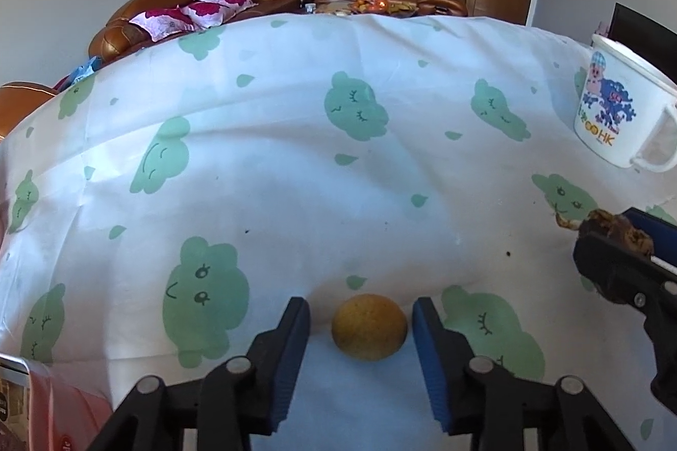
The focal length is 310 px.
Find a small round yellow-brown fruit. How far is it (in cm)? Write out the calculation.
Pixel: (368, 326)
Endpoints: (333, 320), (406, 334)
Span in pixels = √((406 − 333)² + (334 − 320)²) = 74 px
True span ≈ 2.6 cm
Depth = focal length × true span ÷ span in pixels = 310 × 2.6 ÷ 74 = 10.9 cm
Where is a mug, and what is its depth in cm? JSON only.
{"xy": [603, 123], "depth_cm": 19.3}
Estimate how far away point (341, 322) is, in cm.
10.5
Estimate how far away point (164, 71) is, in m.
0.190
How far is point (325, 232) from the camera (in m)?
0.150
